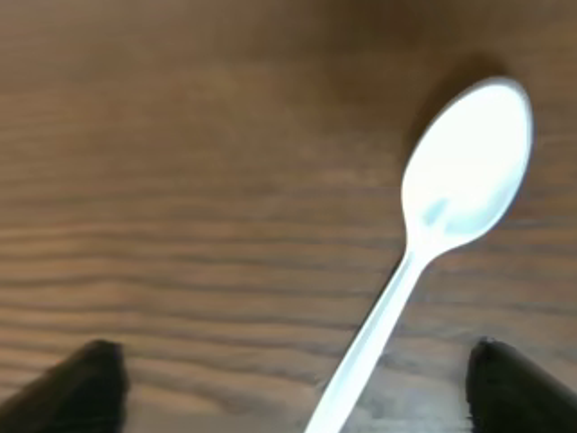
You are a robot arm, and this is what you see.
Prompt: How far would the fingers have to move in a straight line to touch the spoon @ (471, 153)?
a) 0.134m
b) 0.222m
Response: a

